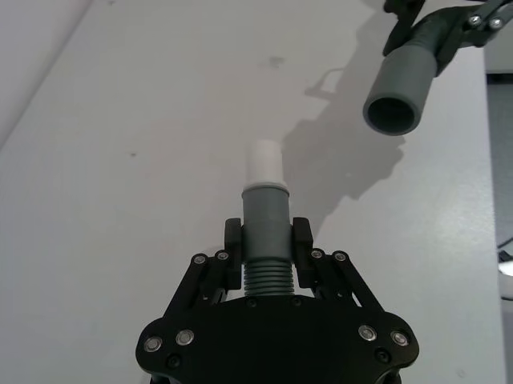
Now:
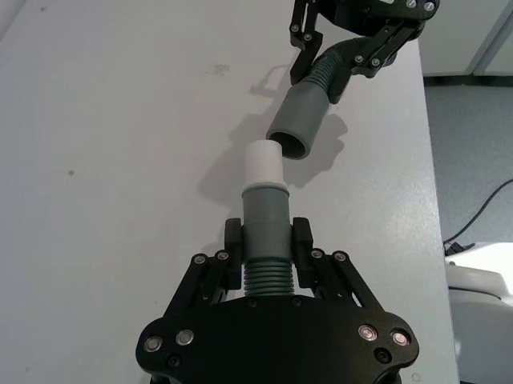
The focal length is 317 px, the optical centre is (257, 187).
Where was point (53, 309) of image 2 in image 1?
[129, 272]
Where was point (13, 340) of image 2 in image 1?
[97, 295]
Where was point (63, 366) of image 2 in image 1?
[137, 322]
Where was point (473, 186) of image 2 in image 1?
out of view
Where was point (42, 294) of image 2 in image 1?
[120, 258]
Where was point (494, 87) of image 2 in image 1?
out of view
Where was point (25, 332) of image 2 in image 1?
[106, 289]
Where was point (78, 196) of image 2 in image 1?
[153, 175]
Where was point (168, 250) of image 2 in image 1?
hidden
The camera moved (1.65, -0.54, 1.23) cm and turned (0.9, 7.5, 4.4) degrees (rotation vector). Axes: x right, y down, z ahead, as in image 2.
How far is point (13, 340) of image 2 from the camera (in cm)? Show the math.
In image 1: (97, 295)
Lens distortion: small
With the camera's turn undone = (97, 295) rotated by (-0.9, -7.5, -4.4) degrees = (50, 324)
Disparity in x = 50 - 13 = 37 px
Pixels from centre = 50 - 257 = -207 px
Depth = (focal length × move right - pixels from centre × move ahead) / disparity = (317 × 1.65 - (-207) × 1.23) / 37 = (523.05 - (-254.61)) / 37 = 777.66 / 37 = 21.0 cm
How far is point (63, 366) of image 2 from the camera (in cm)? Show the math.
In image 1: (137, 322)
Lens distortion: small
With the camera's turn undone = (137, 322) rotated by (-0.9, -7.5, -4.4) degrees = (98, 347)
Disparity in x = 98 - 63 = 35 px
Pixels from centre = 98 - 257 = -159 px
Depth = (focal length × move right - pixels from centre × move ahead) / disparity = (317 × 1.65 - (-159) × 1.23) / 35 = (523.05 - (-195.57)) / 35 = 718.62 / 35 = 20.5 cm
